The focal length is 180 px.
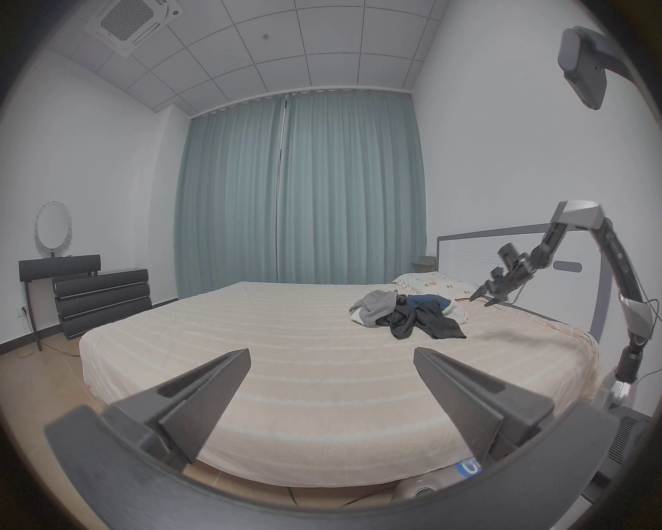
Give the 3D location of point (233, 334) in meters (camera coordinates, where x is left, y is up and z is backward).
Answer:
(0.358, -0.262, -0.591)

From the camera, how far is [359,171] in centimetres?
184.9

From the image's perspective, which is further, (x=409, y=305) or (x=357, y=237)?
(x=357, y=237)

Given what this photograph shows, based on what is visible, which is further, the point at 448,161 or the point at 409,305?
the point at 448,161

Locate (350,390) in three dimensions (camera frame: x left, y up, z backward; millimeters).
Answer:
(-45, -285, -351)

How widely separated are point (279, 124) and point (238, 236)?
1493 mm

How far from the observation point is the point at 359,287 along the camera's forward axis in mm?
1537

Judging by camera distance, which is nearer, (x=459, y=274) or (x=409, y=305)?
(x=409, y=305)

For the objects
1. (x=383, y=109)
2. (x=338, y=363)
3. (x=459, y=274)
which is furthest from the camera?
(x=383, y=109)

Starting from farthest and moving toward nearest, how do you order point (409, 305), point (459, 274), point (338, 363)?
point (459, 274) > point (409, 305) > point (338, 363)

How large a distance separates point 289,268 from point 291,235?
1.208ft

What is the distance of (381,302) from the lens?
72.5 centimetres

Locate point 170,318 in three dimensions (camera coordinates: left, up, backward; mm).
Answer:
(759, -256, -651)

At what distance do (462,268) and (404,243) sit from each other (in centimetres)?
78.6

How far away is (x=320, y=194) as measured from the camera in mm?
1889

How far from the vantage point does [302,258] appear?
6.402 ft

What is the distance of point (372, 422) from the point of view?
10.24 inches

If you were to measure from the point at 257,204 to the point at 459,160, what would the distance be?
2.068 m

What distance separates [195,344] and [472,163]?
1888mm

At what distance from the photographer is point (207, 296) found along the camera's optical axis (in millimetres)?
1094

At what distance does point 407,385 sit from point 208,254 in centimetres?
243.8

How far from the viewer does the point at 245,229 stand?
1.959m

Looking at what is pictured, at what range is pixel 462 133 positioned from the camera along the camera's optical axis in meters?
1.014
